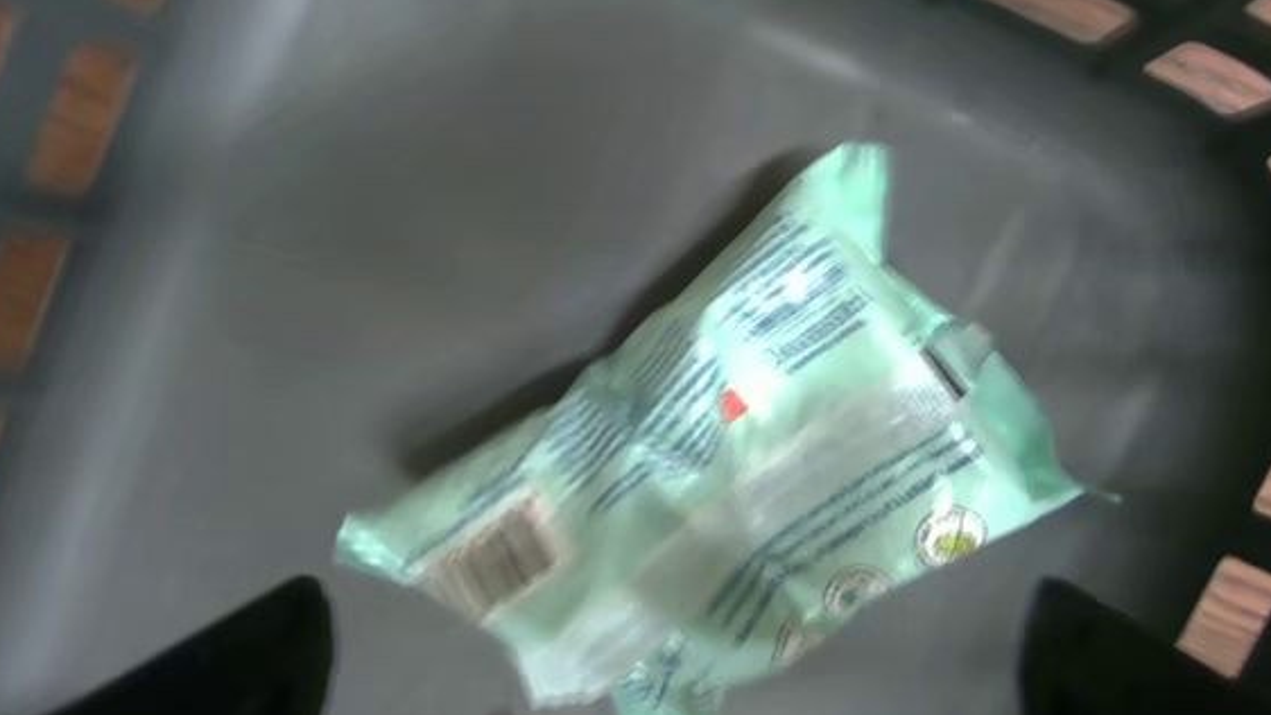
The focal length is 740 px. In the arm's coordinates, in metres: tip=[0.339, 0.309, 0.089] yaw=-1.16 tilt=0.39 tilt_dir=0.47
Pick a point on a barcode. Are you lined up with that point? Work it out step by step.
Barcode: pixel (498, 562)
Spot straight below the gripper: (664, 537)
Gap right in the image ≈ -0.030 m
Gap up in the image ≈ -0.007 m
Image right, in the arm's axes = (cos(yaw), sin(yaw)) = (cos(-1.16), sin(-1.16)) = (0.399, -0.917)
Image up, in the arm's axes = (-sin(yaw), cos(yaw)) = (0.917, 0.399)
Move = gap right × image right + gap up × image up = -0.030 × (0.399, -0.917) + (-0.007) × (0.917, 0.399) = (-0.018, 0.025) m
Goal = tip + move = (0.339, 0.309) + (-0.018, 0.025) = (0.321, 0.334) m
Length of the move = √((-0.018)² + 0.025²) = 0.031 m
Lined up (within 0.02 m)? 0.031 ≥ 0.02, so no
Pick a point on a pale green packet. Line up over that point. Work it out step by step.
Pale green packet: pixel (794, 449)
Spot straight below the gripper: (664, 537)
Gap right in the image ≈ 0.022 m
Gap up in the image ≈ 0.016 m
Image right, in the arm's axes = (cos(yaw), sin(yaw)) = (cos(-1.16), sin(-1.16)) = (0.399, -0.917)
Image up, in the arm's axes = (-sin(yaw), cos(yaw)) = (0.917, 0.399)
Move = gap right × image right + gap up × image up = 0.022 × (0.399, -0.917) + 0.016 × (0.917, 0.399) = (0.023, -0.014) m
Goal = tip + move = (0.339, 0.309) + (0.023, -0.014) = (0.362, 0.295) m
Length of the move = √(0.023² + (-0.014)²) = 0.027 m
Lined up before the move (within 0.02 m)? 0.027 ≥ 0.02, so no
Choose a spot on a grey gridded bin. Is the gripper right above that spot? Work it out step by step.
Grey gridded bin: pixel (444, 132)
Spot straight below the gripper: (664, 537)
Gap right in the image ≈ -0.050 m
Gap up in the image ≈ 0.078 m
Image right, in the arm's axes = (cos(yaw), sin(yaw)) = (cos(-1.16), sin(-1.16)) = (0.399, -0.917)
Image up, in the arm's axes = (-sin(yaw), cos(yaw)) = (0.917, 0.399)
Move = gap right × image right + gap up × image up = -0.050 × (0.399, -0.917) + 0.078 × (0.917, 0.399) = (0.052, 0.077) m
Goal = tip + move = (0.339, 0.309) + (0.052, 0.077) = (0.391, 0.386) m
Length of the move = √(0.052² + 0.077²) = 0.093 m
Lined up (within 0.02 m)? 0.093 ≥ 0.02, so no
